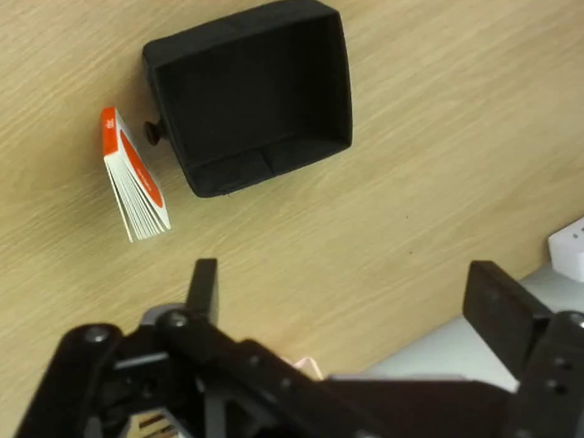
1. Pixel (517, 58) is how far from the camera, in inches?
21.4
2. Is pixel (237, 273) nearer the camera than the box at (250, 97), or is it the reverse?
box at (250, 97)
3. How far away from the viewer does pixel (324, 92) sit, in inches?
18.1
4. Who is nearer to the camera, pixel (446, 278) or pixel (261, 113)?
pixel (261, 113)
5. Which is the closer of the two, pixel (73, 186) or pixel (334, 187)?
pixel (73, 186)
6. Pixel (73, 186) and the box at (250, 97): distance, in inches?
7.8
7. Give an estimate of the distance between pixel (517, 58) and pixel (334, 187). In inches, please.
10.0
